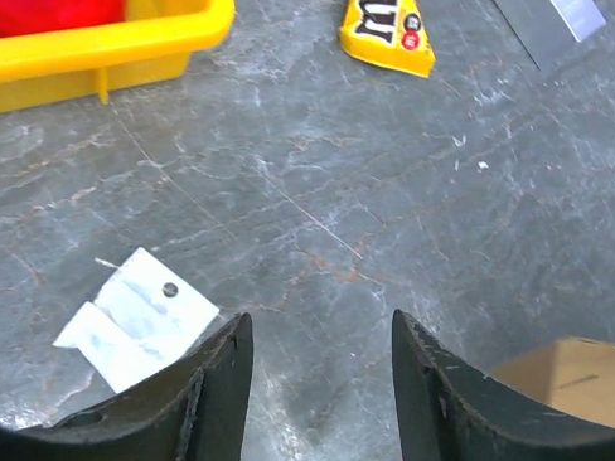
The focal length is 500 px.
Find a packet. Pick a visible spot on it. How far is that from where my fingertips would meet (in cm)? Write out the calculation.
Where the fingertips would meet: at (320, 327), depth ≈ 14.9 cm
Packet: at (383, 32), depth ≈ 31.2 cm
Ahead = object depth − fingertip depth = 31.2 − 14.9 = 16.3 cm
Right of the fingertips ≈ 3.8 cm
Down from the fingertips ≈ -16.6 cm
Total distance = √(ahead² + right² + down²) = √(16.3² + 3.8² + (-16.6)²) = 23.6 cm
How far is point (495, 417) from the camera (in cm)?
7.4
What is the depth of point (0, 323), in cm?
21.8
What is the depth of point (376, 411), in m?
0.281
